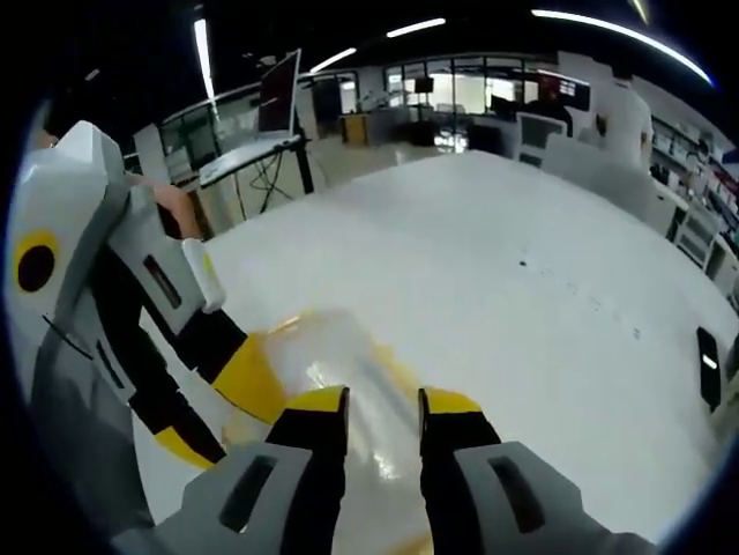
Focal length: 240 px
**Question:** The spot at (400,422) — depth (centimetres)? A rough figure will do.
**Answer:** 18 cm

**Question:** How far is the monitor at pixel (277,104) from me, looking through this camera (centimetres)? A rough figure will do.
**Answer:** 49 cm

**Question:** Range to the yellow strip at pixel (394,370) (centimetres)? A rough figure will do.
**Answer:** 22 cm

**Question:** What's the extra depth of the spot at (270,339) beyond the spot at (468,391) (centimetres)? A rough figure will do.
**Answer:** 6 cm

**Question:** Find the depth of the spot at (288,288). [centimetres] A rough figure will do.
**Answer:** 31 cm

**Question:** From this vantage point, how far off is the container at pixel (335,347) (centimetres)? A rough figure will do.
**Answer:** 24 cm

**Question:** I need the actual distance from the container at pixel (335,347) to the monitor at pixel (277,104), not the on-screen one. [centimetres] A rough figure will do.
**Answer:** 64 cm

